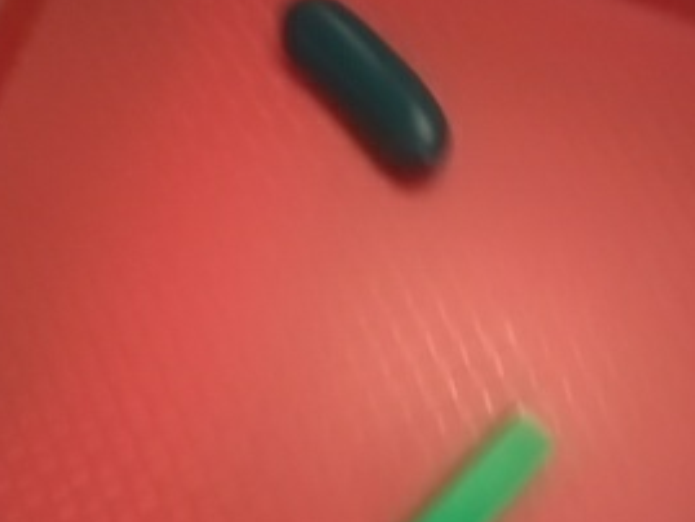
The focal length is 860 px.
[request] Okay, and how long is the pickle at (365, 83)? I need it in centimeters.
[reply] 7.3 cm
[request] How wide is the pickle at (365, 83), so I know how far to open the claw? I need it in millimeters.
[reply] 29 mm
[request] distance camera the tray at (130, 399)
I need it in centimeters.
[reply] 27.1 cm
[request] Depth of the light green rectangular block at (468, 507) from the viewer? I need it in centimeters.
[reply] 24.9 cm
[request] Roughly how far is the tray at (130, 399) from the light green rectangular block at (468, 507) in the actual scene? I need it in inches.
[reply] 4.5 in
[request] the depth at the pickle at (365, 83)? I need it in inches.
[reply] 10.7 in
